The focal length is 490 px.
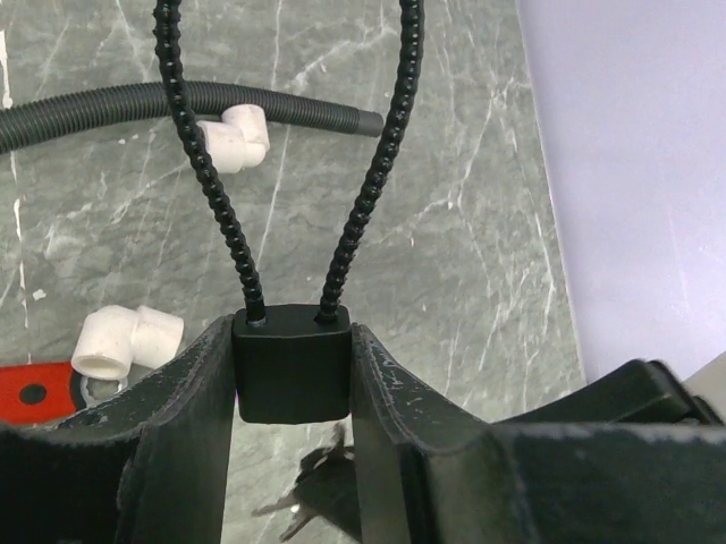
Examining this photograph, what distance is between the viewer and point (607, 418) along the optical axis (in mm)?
158

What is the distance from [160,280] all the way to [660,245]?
57.6 centimetres

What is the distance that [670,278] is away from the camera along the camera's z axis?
2.016 ft

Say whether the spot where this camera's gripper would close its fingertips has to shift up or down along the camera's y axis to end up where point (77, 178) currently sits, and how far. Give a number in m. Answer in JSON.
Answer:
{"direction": "up", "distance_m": 0.082}

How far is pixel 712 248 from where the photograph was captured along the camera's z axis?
58.2 centimetres

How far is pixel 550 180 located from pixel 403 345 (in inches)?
13.89

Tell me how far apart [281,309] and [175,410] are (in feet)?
0.217

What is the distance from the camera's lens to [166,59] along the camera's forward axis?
10.8cm

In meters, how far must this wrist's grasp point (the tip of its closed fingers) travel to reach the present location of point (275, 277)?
0.255

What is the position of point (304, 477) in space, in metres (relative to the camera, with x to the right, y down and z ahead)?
(-0.020, 0.070, 0.165)

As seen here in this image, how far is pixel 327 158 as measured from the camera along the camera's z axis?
448 millimetres

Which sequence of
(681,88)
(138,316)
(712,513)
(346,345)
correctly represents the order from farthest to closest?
(681,88)
(138,316)
(346,345)
(712,513)

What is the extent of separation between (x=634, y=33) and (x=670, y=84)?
0.082m

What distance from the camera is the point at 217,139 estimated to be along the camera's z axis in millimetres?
345

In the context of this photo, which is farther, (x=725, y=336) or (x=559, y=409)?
(x=725, y=336)

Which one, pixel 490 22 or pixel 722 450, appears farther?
pixel 490 22

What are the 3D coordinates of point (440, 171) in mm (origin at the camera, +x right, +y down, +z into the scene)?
(82, -108, 539)

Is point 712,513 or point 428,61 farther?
point 428,61

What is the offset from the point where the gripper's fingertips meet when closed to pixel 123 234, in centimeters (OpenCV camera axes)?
(-14.8, -4.5, 18.0)

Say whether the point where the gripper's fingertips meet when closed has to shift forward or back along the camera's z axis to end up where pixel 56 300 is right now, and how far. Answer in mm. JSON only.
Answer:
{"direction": "forward", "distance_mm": 149}

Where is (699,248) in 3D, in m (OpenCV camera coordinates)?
(0.381, -0.026, 0.592)

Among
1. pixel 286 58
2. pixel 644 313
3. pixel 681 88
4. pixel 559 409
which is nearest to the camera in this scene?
pixel 559 409

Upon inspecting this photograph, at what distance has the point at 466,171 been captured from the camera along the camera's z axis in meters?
0.566

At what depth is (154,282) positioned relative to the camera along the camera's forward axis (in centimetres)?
33.7

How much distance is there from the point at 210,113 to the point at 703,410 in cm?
35.1

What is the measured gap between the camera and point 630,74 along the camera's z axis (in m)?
0.636

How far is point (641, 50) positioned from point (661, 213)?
7.89 inches
